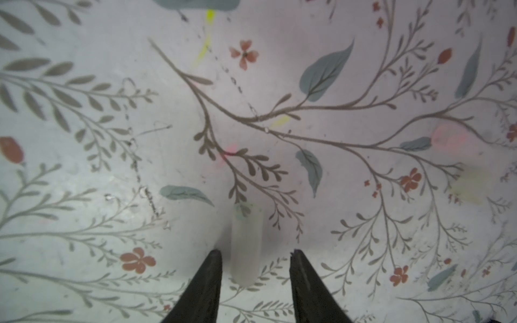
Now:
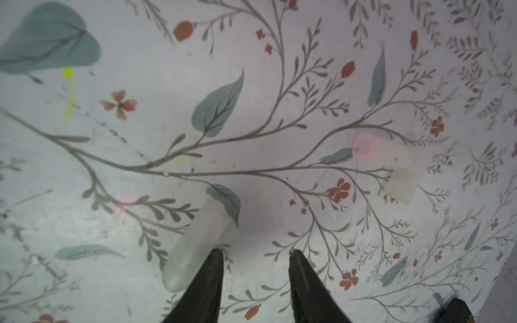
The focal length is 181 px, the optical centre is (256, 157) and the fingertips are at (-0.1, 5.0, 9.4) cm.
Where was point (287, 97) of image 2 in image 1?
[385, 74]
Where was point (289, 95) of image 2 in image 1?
[387, 73]
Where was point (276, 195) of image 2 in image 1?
[355, 173]
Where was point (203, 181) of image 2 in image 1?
[296, 144]
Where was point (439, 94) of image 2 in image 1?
out of view
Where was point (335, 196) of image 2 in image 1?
[405, 185]
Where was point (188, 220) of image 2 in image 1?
[275, 182]
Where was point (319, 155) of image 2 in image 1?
[400, 139]
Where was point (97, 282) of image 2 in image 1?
[186, 226]
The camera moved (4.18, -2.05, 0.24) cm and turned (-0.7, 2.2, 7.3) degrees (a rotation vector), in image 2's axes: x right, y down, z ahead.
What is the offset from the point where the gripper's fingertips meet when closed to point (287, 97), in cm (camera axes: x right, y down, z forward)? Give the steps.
Match in image 1: (385, 74)
Lens distortion: small
With the camera's turn undone = (385, 74) rotated by (0.7, -2.2, -7.3) degrees = (364, 58)
Disparity in x = 364 - 287 = 77 px
Pixels from centre = 364 - 256 = 108 px
Depth = (focal length * move right - pixels from centre * move ahead) / disparity = (181 * 4.18 - 108 * 0.24) / 77 = (756.58 - 25.92) / 77 = 730.66 / 77 = 9.5 cm
Right of the camera: about 1.6 cm
Down from the camera: about -2.9 cm
Offset = (right, down, depth) - fingertips = (1.6, -2.9, 9.5) - (-0.1, 5.0, 9.4) = (1.7, -7.9, 0.1) cm
If I closed now, would that point be between the fingertips? no
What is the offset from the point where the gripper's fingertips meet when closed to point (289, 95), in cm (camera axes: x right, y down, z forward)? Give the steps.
Match in image 1: (387, 73)
Lens distortion: small
With the camera's turn undone = (387, 73) rotated by (0.7, -2.2, -7.3) degrees = (366, 57)
Disparity in x = 366 - 289 = 77 px
Pixels from centre = 366 - 256 = 110 px
Depth = (focal length * move right - pixels from centre * move ahead) / disparity = (181 * 4.18 - 110 * 0.24) / 77 = (756.58 - 26.4) / 77 = 730.18 / 77 = 9.5 cm
Right of the camera: about 1.7 cm
Down from the camera: about -3.0 cm
Offset = (right, down, depth) - fingertips = (1.7, -3.0, 9.5) - (-0.1, 5.0, 9.4) = (1.8, -8.0, 0.1) cm
If I closed now, would that point be between the fingertips? no
